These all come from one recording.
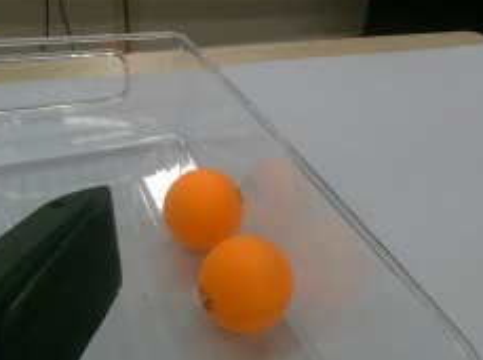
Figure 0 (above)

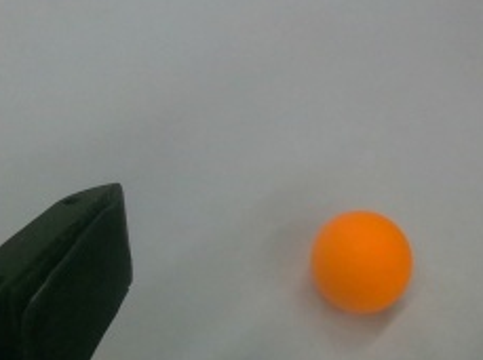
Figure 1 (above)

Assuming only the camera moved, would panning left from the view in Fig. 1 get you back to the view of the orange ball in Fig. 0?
no
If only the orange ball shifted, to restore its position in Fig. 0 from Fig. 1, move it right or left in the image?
left
